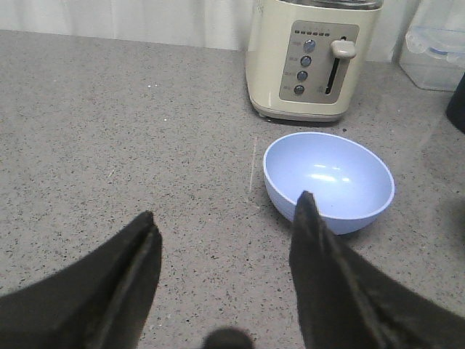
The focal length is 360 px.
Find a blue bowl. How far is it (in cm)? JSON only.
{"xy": [349, 181], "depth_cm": 41.0}
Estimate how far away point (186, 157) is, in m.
0.45
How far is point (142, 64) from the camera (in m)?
0.64
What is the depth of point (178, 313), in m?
0.29
